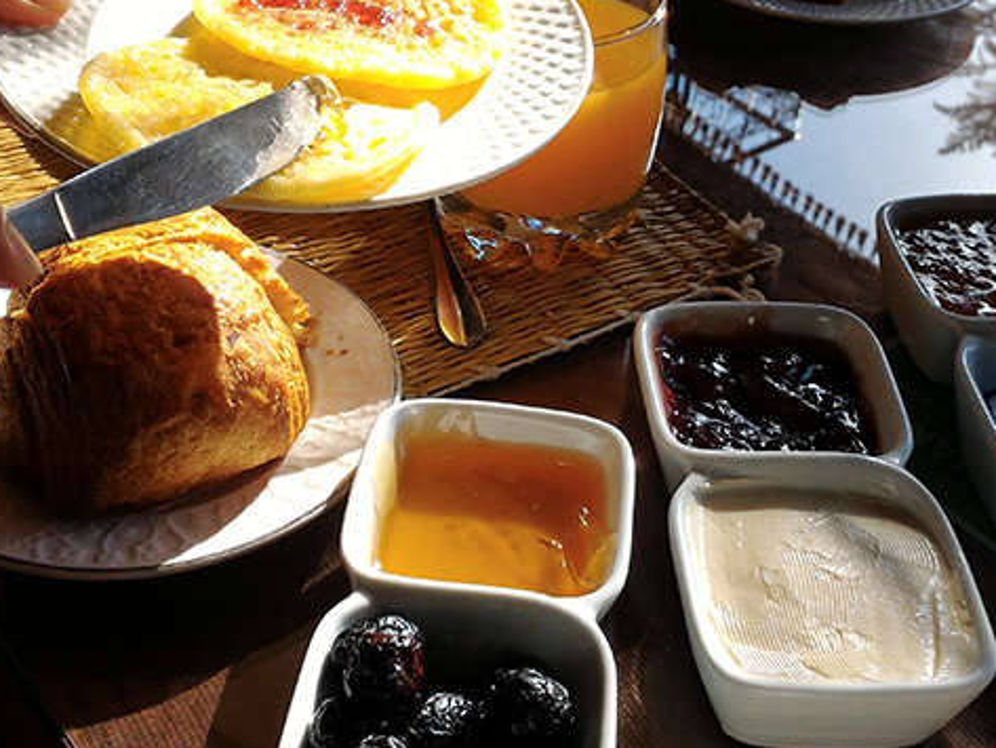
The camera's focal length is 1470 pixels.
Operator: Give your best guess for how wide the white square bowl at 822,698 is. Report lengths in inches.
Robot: 3.2
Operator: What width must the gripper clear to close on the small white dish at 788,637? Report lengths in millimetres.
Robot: 79
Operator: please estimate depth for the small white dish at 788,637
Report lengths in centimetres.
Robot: 37.2
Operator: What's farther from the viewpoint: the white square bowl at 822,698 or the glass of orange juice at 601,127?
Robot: glass of orange juice
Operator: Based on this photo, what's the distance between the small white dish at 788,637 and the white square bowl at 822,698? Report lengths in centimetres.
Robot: 2.0
